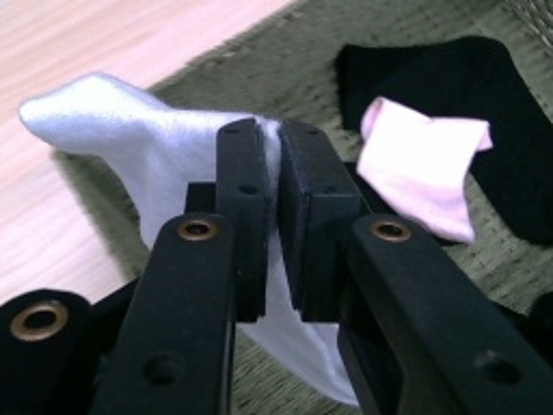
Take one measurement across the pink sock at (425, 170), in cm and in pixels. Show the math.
True size ≈ 8.0 cm
Endpoints: (358, 156), (464, 179)
Size in pixels = √((464 - 358)² + (179 - 156)²) = 108 px
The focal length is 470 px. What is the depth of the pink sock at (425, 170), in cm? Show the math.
Depth = focal length × true size / size in pixels = 470 × 8.0 / 108 = 34.8 cm
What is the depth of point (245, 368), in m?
0.334
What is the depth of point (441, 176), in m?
0.353
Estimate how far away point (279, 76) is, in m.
0.360
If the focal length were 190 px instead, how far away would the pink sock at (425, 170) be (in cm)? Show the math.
Depth = focal length × true size / size in pixels = 190 × 8.0 / 108 = 14.1 cm
